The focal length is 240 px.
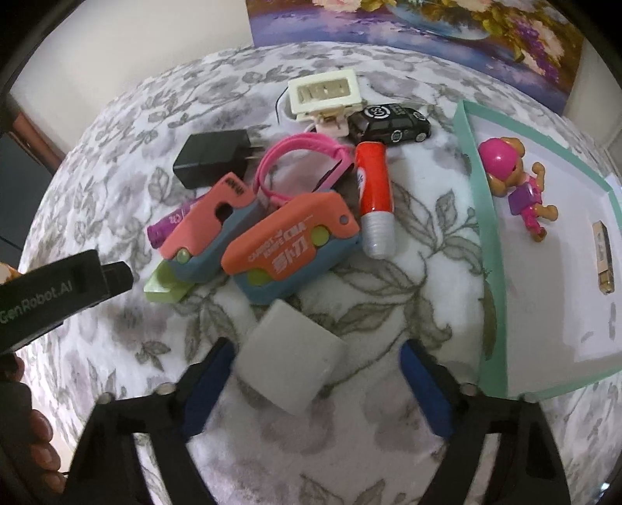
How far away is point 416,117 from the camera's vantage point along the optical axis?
0.495 feet

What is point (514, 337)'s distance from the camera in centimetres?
11.1

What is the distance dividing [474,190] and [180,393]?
0.663 feet

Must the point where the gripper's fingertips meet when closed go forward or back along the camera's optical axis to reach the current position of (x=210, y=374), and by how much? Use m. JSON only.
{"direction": "back", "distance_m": 0.047}

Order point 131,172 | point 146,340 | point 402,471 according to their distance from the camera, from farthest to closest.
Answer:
point 131,172, point 146,340, point 402,471

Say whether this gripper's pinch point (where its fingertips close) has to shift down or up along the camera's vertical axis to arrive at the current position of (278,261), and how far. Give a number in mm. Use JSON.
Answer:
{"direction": "up", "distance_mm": 42}

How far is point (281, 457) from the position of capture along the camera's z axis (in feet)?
0.354

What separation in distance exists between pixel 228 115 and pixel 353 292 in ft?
0.670

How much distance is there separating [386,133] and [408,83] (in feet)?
0.355

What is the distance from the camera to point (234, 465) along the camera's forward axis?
107mm

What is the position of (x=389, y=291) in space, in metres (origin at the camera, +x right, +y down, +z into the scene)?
(0.042, 0.010, 0.131)

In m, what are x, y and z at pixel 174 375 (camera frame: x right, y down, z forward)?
(-0.092, 0.066, 0.127)

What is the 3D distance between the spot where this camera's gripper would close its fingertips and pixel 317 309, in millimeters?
17

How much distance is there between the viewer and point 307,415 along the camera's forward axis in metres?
0.115

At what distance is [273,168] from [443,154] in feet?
0.450

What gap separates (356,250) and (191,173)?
0.435ft

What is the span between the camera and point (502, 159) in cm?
11.2

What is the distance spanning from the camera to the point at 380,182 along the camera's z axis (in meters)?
0.127

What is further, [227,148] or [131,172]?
[131,172]

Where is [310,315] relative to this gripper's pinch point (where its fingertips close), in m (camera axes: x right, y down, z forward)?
(-0.004, -0.013, 0.002)

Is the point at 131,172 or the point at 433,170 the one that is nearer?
the point at 433,170

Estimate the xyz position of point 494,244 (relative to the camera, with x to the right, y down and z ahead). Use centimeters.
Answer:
(10.2, -1.7, 10.8)

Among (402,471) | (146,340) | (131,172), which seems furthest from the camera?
(131,172)

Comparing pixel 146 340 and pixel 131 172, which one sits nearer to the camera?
pixel 146 340

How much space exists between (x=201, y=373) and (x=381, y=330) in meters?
0.093

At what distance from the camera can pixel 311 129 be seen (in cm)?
16.0

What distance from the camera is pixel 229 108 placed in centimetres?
18.4
